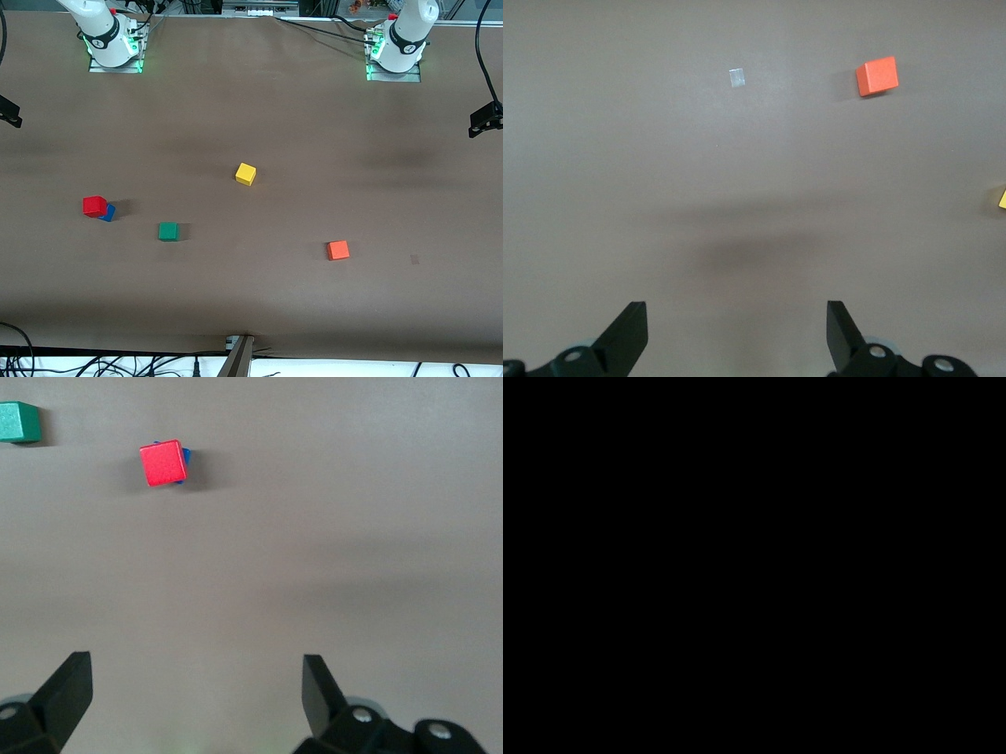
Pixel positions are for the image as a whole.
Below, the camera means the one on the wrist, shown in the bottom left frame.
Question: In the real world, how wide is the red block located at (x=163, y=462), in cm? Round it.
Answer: 5

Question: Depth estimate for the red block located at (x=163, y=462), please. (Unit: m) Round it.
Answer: 0.45

